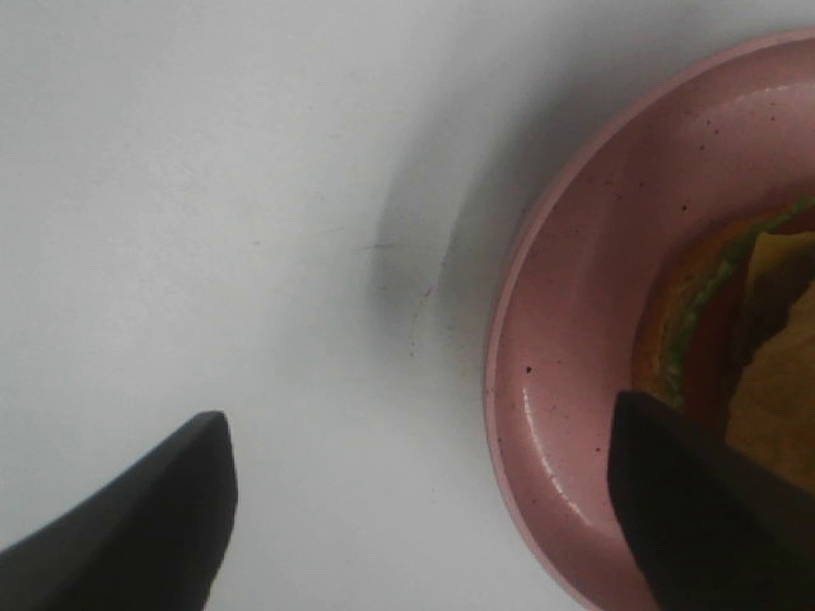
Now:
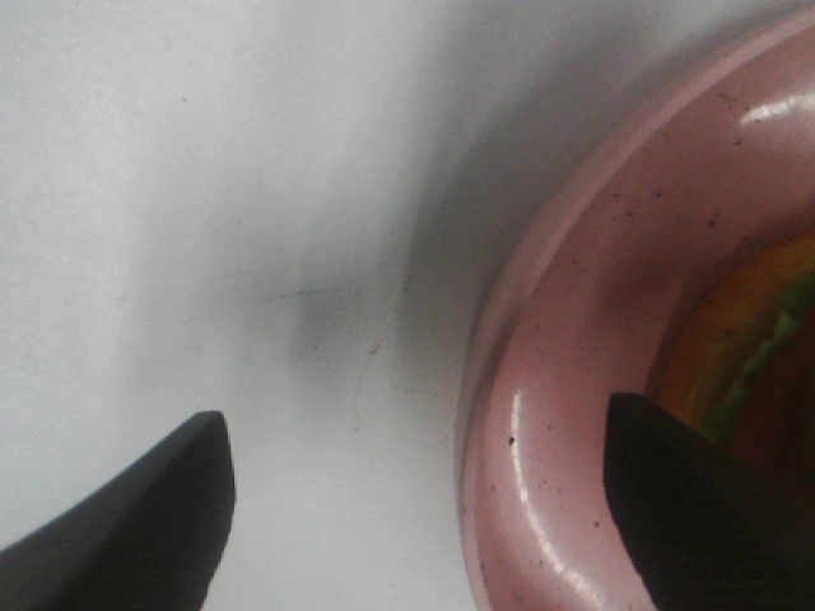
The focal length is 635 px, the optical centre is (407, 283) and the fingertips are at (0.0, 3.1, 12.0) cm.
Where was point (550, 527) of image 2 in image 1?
[558, 447]
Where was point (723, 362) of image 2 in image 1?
[684, 299]
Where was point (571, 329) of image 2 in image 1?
[576, 282]
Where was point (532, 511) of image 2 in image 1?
[544, 431]
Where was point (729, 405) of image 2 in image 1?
[685, 328]
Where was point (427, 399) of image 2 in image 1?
[465, 334]
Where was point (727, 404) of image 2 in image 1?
[684, 327]
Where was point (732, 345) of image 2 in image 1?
[690, 286]
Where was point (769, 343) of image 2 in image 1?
[713, 280]
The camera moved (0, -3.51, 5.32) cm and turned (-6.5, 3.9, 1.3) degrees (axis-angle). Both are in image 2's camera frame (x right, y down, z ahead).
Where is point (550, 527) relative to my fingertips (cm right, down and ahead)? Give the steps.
In image 1: (558, 447)
Lens distortion: small
Without the rotation = (558, 447) rotated by (6.5, -3.9, -1.3) degrees = (513, 367)
Shift in y = 367 − 527 = -160 px
Pixels from centre = 367 − 283 = 84 px
Depth = (focal length × move down − pixels from centre × move ahead) ÷ shift = (635 × (-3.51) − 84 × 5.32) ÷ (-160) = (-2228.85 − 446.88) ÷ (-160) = -2675.73 ÷ (-160) = 16.7 cm
Right of the camera = (x − centre x) × depth ÷ focal length = (550 − 407) × 16.7 ÷ 635 = 3.8 cm
Down from the camera = (y − centre y) × depth ÷ focal length = (527 − 283) × 16.7 ÷ 635 = 6.4 cm
Offset = (right, down, depth) − fingertips = (3.8, 6.4, 16.7) − (0.0, 3.1, 12.0) = (3.8, 3.3, 4.7) cm
Between the fingers? no
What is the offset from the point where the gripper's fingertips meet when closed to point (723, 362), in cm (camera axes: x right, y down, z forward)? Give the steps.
In image 1: (684, 299)
Lens distortion: small
Without the rotation = (684, 299) rotated by (6.5, -3.9, -1.3) degrees = (634, 222)
Shift in y = 222 − 362 = -140 px
Pixels from centre = 222 − 283 = -61 px
Depth = (focal length × move down − pixels from centre × move ahead) ÷ shift = (635 × (-3.51) − (-61) × 5.32) ÷ (-140) = (-2228.85 − (-324.52)) ÷ (-140) = -1904.33 ÷ (-140) = 13.6 cm
Right of the camera = (x − centre x) × depth ÷ focal length = (723 − 407) × 13.6 ÷ 635 = 6.8 cm
Down from the camera = (y − centre y) × depth ÷ focal length = (362 − 283) × 13.6 ÷ 635 = 1.7 cm
Offset = (right, down, depth) − fingertips = (6.8, 1.7, 13.6) − (0.0, 3.1, 12.0) = (6.8, -1.4, 1.6) cm
Between the fingers? no
